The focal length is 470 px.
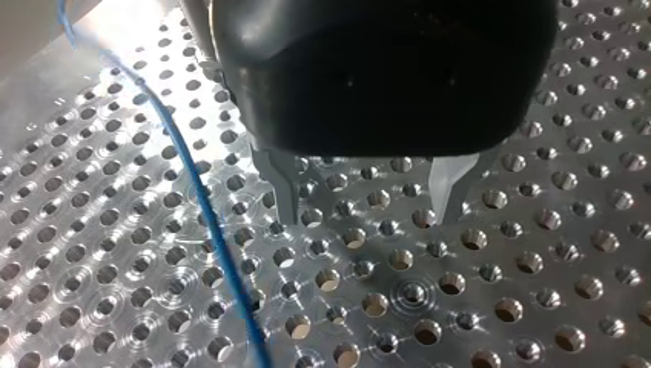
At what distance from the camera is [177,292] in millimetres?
180

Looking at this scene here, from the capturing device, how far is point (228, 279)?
7.07 inches

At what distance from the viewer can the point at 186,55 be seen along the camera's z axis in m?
0.260

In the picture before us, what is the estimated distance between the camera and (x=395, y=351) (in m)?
0.156

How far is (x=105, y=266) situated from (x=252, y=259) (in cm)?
6.2

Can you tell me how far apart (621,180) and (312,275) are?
0.123 m

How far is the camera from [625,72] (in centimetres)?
20.8

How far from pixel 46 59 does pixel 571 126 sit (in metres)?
0.286

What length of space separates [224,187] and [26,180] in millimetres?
101

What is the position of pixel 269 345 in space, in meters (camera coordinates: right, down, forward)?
(-0.021, 0.051, 0.163)

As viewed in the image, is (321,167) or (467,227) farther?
(321,167)

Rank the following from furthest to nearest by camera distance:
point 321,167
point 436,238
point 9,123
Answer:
point 9,123 → point 321,167 → point 436,238

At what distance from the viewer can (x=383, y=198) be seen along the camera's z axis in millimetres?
190

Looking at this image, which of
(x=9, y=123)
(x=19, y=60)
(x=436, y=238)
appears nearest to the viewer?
(x=436, y=238)

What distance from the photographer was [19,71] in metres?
0.274

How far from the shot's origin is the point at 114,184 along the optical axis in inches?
8.46

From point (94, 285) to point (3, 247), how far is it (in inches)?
2.10

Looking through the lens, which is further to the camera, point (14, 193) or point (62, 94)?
point (62, 94)

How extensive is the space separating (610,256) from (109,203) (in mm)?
202

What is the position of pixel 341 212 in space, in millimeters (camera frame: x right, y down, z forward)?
(4, 6, 190)

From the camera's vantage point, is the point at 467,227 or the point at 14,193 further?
the point at 14,193

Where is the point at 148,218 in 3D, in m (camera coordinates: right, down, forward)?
(-0.079, 0.009, 0.202)

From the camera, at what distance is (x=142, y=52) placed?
0.268 m
